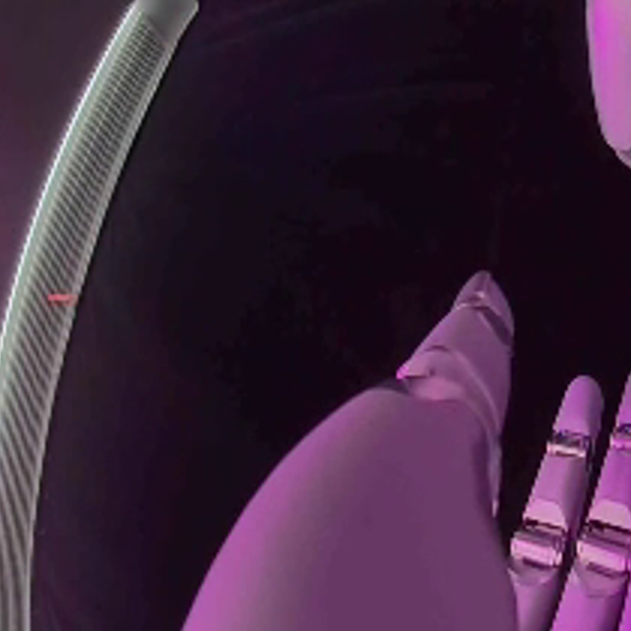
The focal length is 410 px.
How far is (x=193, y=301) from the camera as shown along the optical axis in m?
1.02

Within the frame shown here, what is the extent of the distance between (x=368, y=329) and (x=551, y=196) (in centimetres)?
38.3

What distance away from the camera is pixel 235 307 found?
0.94m

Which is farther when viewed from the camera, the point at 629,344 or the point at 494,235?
the point at 494,235

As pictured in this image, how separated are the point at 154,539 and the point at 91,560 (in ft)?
0.99

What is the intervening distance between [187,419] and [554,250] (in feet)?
2.62

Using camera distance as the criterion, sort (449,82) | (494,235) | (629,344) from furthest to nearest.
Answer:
(449,82) → (494,235) → (629,344)

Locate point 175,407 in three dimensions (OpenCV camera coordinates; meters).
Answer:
(-0.331, 0.155, 0.958)

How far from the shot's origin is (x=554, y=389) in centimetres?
55.2

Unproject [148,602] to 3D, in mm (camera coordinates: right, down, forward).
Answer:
(-428, 498, 860)

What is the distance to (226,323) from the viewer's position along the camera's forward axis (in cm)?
94.2

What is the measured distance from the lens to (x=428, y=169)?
79.9 cm

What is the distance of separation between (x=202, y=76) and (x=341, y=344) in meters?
1.03

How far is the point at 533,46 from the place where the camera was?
30.69 inches

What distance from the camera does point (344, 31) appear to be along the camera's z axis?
3.573ft

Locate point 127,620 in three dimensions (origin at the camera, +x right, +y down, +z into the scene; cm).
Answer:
(-51.1, 55.3, 88.5)

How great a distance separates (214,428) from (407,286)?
0.46 m

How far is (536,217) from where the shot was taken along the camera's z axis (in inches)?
25.82

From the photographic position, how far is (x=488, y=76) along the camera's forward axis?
2.649 feet

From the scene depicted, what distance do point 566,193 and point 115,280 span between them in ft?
3.99

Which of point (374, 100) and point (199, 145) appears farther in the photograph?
point (199, 145)

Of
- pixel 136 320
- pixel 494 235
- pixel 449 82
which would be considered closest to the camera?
pixel 494 235

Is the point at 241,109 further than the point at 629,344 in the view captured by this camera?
Yes
